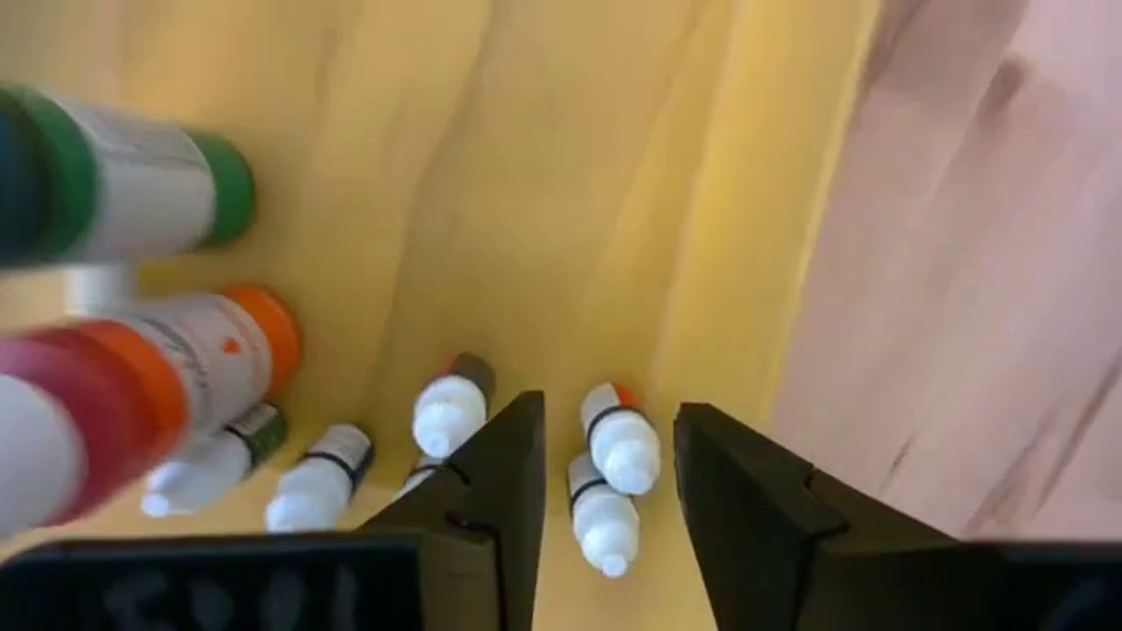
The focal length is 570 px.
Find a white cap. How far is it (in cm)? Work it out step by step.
Position in the image: (41, 446)
Edges: (42, 391), (42, 523)
Size in pixels = 523 - 391 = 132 px
Actual size ≈ 2.0 cm
Depth = focal length · actual size / size in pixels = 570 · 2.0 / 132 = 8.6 cm
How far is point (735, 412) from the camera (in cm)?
18.3
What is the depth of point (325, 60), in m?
0.157
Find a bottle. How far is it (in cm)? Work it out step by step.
Position in the image: (318, 488)
Edges: (295, 467), (347, 502)
Size in pixels = √((347 - 295)² + (502 - 467)²) = 63 px
Actual size ≈ 1.6 cm
Depth = focal length · actual size / size in pixels = 570 · 1.6 / 63 = 14.5 cm
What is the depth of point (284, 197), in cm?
16.4
